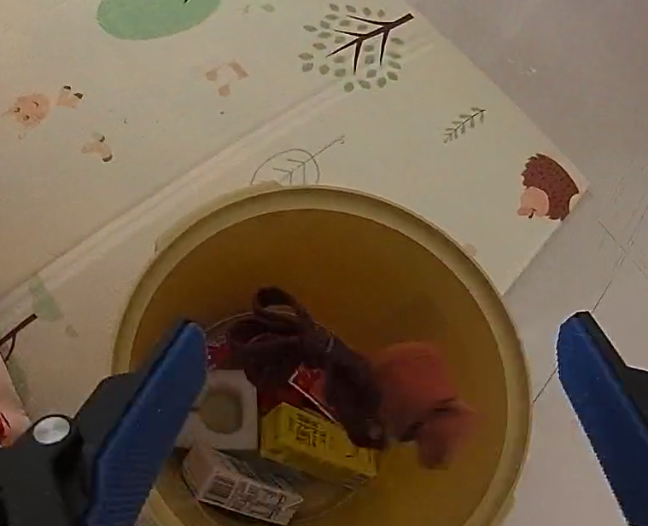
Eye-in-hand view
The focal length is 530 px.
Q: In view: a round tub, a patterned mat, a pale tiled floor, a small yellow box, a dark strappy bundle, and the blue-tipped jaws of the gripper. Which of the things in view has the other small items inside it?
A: Tub
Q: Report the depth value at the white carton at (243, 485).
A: 45.6 centimetres.
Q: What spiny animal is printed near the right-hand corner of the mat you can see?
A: Hedgehog
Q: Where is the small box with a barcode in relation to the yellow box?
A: The box with the barcode is next to the yellow box, inside the round tub.
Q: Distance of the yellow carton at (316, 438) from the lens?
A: 50.1 centimetres.
